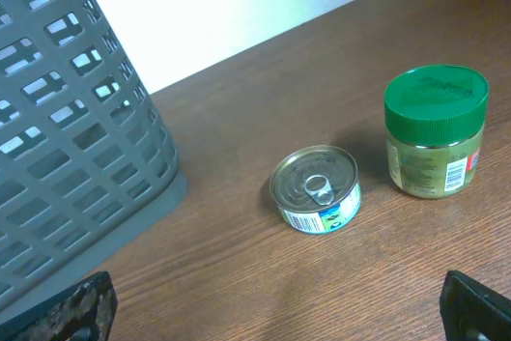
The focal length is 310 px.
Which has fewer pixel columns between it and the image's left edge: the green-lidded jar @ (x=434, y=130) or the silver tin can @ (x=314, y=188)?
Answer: The silver tin can.
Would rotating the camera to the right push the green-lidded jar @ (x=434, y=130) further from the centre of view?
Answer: No.
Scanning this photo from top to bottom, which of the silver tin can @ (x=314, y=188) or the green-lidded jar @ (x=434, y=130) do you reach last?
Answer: The silver tin can.
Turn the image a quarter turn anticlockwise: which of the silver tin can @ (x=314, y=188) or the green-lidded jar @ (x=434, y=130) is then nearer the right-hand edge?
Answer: The silver tin can.
